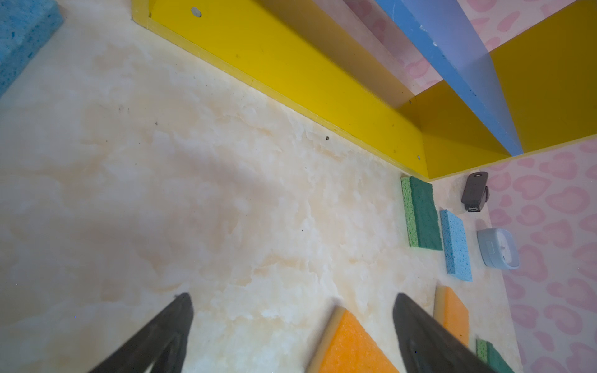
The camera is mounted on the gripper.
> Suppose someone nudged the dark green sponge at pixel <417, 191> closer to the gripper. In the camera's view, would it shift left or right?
left
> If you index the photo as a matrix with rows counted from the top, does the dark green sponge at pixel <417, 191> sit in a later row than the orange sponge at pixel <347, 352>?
no
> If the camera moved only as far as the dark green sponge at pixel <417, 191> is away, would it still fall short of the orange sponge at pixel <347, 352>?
no
